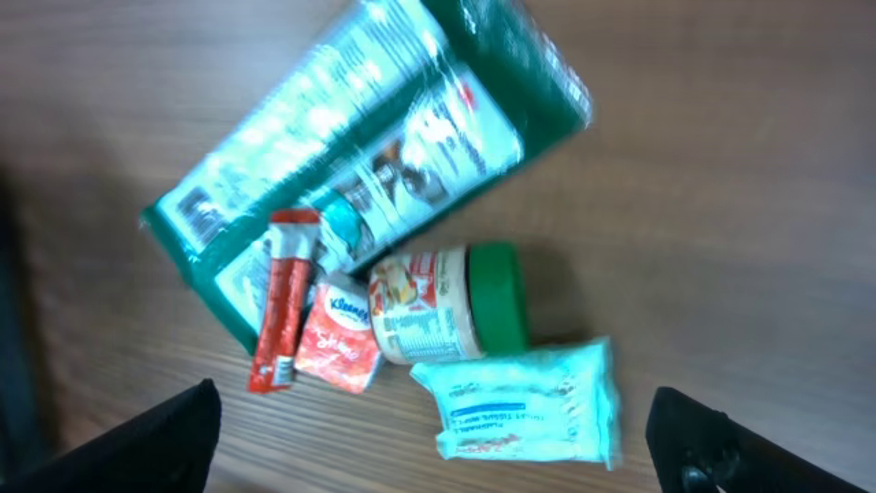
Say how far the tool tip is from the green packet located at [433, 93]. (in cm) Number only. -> 21.6
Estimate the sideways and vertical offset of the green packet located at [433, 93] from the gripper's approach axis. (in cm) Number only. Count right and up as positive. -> (-0.2, 4.3)
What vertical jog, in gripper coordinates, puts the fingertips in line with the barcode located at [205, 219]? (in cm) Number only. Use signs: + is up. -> -4.6
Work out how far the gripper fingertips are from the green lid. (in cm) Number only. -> 14.2
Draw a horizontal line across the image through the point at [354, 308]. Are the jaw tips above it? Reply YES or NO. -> NO
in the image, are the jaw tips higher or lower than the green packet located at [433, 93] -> lower
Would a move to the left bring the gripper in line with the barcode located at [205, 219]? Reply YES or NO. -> YES
